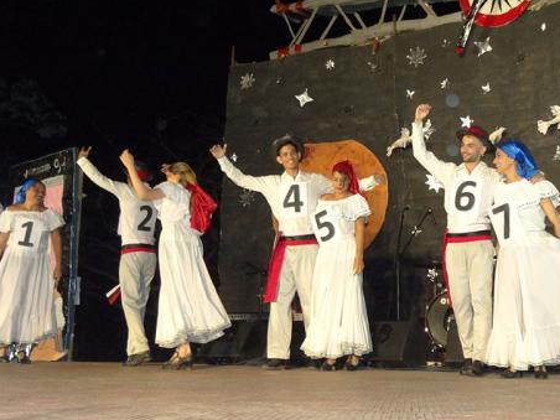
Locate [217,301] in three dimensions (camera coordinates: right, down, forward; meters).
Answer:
(-0.48, 0.70, 7.66)

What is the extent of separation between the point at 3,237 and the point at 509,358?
5080 mm

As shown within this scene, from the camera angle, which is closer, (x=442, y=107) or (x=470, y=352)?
(x=470, y=352)

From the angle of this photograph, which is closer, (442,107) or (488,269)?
(488,269)

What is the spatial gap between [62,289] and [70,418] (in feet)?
20.2

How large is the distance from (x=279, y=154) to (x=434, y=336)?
2050 millimetres

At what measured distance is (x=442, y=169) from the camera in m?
6.87

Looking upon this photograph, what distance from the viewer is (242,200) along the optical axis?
34.0 ft

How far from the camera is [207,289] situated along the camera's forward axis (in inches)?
301

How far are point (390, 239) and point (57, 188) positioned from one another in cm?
336

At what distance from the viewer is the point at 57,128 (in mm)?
17047

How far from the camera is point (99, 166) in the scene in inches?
801

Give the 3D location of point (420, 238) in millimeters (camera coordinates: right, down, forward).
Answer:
(1270, 258, 8881)

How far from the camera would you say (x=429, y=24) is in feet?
30.3

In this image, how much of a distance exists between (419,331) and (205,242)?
12044mm

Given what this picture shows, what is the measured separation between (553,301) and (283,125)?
457 centimetres

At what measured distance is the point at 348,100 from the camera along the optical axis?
31.8 ft

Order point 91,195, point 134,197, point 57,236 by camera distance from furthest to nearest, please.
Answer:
point 91,195 → point 57,236 → point 134,197

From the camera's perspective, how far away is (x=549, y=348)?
6112mm

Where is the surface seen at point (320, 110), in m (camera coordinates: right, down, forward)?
(0.41, -1.00, 9.90)

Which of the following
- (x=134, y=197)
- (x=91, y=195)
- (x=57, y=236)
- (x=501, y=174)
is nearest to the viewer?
(x=501, y=174)

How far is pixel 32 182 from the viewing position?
9.27 meters

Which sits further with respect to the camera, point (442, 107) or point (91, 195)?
point (91, 195)
